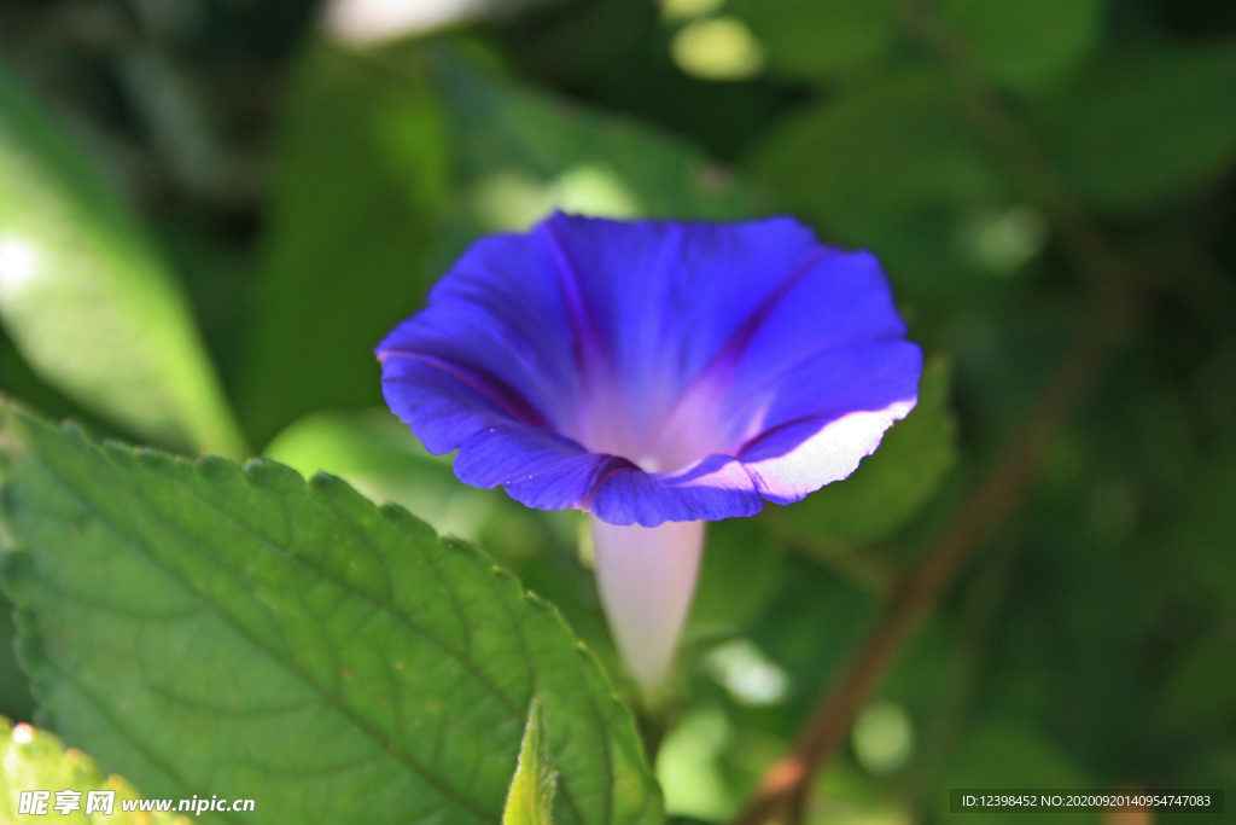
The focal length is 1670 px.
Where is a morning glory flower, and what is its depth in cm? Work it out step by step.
Position in the image: (652, 384)
Edges: (389, 400), (919, 373)
Size in pixels = √((919 − 389)² + (400 − 373)²) = 531 px
True size ≈ 6.1 cm
Depth = focal length × true size / size in pixels = 1670 × 6.1 / 531 = 19.2 cm
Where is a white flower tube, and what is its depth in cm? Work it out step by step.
Position in the image: (647, 590)
Edges: (647, 527), (648, 698)
Size in pixels = √((648 − 647)² + (698 − 527)²) = 171 px
True size ≈ 2.0 cm
Depth = focal length × true size / size in pixels = 1670 × 2.0 / 171 = 19.5 cm
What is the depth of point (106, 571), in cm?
17.5
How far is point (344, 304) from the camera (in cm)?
29.7
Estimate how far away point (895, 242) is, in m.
0.295
